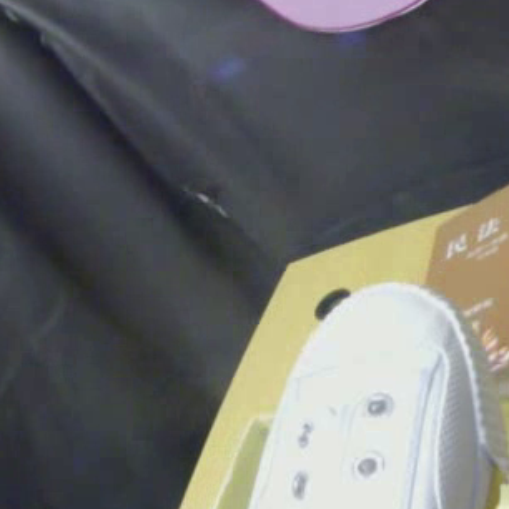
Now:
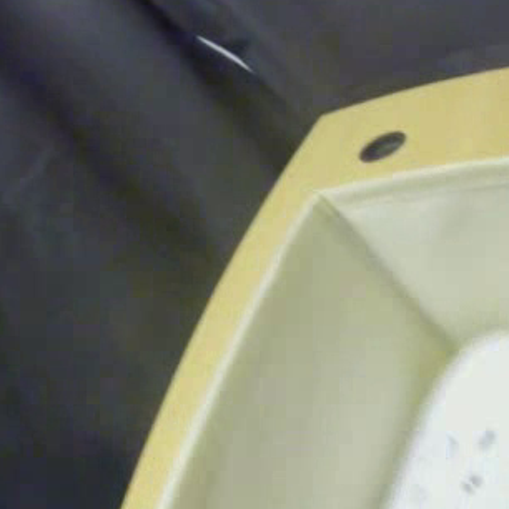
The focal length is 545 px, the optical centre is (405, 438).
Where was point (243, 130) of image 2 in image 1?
[228, 278]
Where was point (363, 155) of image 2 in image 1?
[317, 310]
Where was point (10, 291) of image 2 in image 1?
[42, 425]
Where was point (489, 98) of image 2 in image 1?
[413, 255]
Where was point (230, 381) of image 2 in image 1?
out of view
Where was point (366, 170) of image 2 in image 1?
[321, 327]
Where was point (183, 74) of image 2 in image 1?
[170, 226]
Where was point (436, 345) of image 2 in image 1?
hidden
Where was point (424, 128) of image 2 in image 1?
[365, 288]
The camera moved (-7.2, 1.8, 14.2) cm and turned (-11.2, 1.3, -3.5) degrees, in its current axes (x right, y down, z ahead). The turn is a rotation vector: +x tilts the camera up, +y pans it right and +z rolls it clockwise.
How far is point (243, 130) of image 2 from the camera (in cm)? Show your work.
Same point in image 1: (228, 278)
Lens distortion: too large to triangulate
Depth ≈ 73.0 cm
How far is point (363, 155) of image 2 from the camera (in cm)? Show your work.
Same point in image 1: (317, 310)
Lens distortion: too large to triangulate
Depth ≈ 54.6 cm
